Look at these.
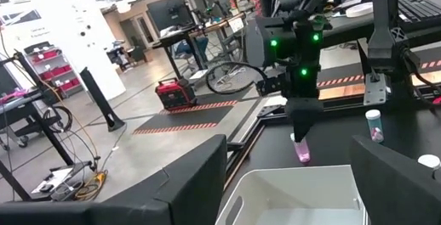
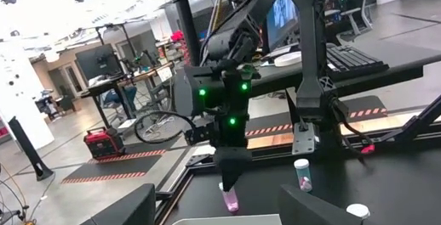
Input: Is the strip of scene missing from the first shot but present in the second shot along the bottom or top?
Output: top
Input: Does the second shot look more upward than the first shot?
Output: yes
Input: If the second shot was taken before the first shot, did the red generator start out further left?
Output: yes
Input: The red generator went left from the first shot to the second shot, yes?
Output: yes
